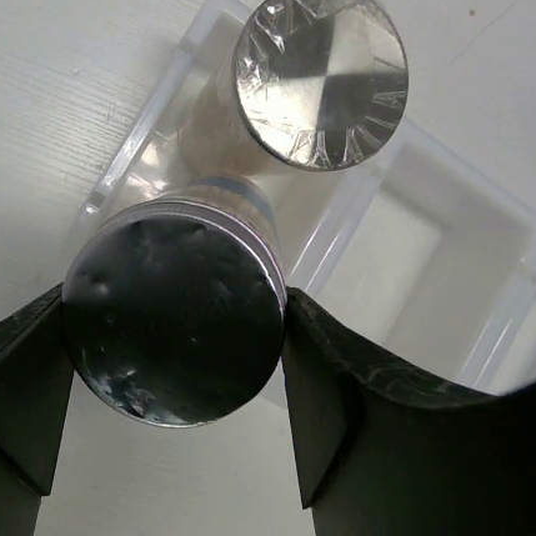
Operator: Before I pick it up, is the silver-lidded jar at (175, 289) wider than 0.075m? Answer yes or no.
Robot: no
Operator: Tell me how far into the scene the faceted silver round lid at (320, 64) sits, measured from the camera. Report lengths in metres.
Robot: 0.175
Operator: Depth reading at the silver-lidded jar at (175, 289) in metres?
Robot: 0.121
